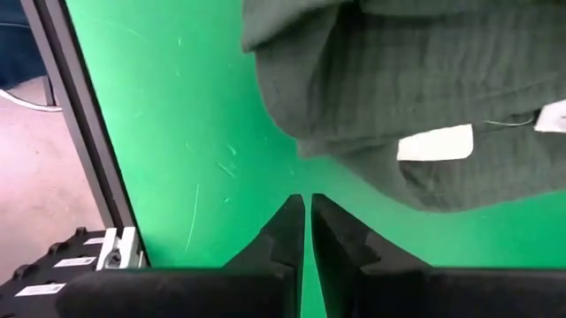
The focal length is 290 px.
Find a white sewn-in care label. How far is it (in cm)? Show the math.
Pixel: (445, 144)
Endpoints: (398, 151), (473, 140)
Span in pixels = √((473 − 398)² + (151 − 140)²) = 76 px
Actual span ≈ 3.2 cm
Distance from the camera = focal length × actual span / span in pixels = 290 × 3.2 / 76 = 12.2 cm
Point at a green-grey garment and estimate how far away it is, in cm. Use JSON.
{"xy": [384, 70], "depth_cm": 10.6}
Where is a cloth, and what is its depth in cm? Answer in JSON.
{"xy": [22, 67], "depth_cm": 41.3}
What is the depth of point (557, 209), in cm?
14.7
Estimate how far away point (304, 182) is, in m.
0.158
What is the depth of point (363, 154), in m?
0.128
